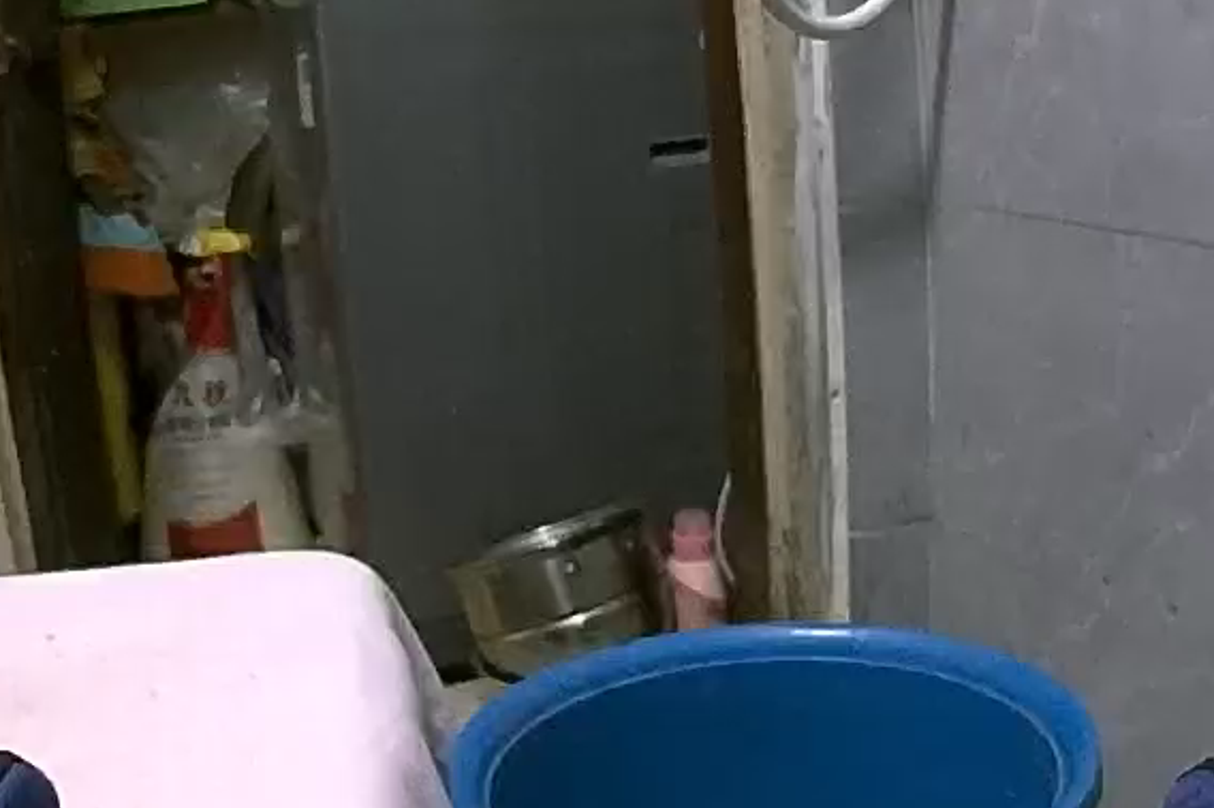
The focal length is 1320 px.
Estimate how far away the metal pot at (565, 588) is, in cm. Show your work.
Real size: about 19.3 cm
Edge pixels: (469, 622), (653, 561)
Size in the image = sqrt((653 - 469)^2 + (622 - 561)^2) = 194 px
Distance = focal length * real size / size in the image = 1320 * 19.3 / 194 = 131.3 cm
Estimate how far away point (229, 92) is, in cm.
207.6
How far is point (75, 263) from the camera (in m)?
1.746
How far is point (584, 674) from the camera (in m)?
0.618
